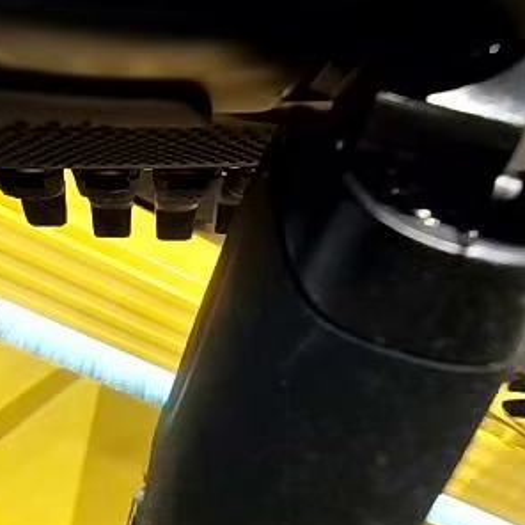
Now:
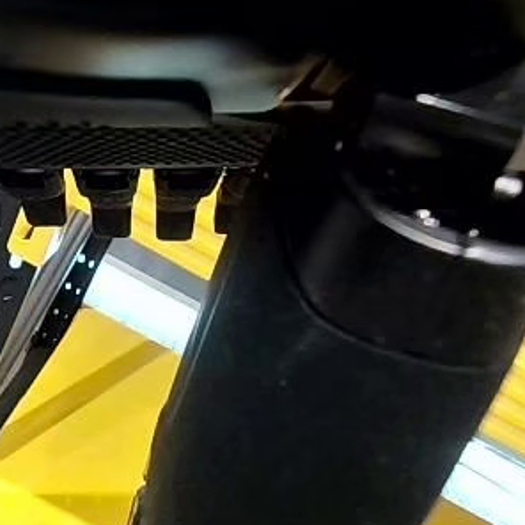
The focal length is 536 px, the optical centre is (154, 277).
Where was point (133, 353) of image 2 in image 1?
[41, 387]
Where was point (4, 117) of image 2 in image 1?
on the gripper
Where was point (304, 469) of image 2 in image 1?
on the gripper
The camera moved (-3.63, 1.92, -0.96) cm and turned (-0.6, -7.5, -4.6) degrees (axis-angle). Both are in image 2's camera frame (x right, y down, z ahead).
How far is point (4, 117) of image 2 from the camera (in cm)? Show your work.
In image 1: it moves with the camera, so can't triangulate
Depth ~ 6.0 cm
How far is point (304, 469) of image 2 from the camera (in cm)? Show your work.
In image 1: it moves with the camera, so can't triangulate
Depth ~ 6.5 cm
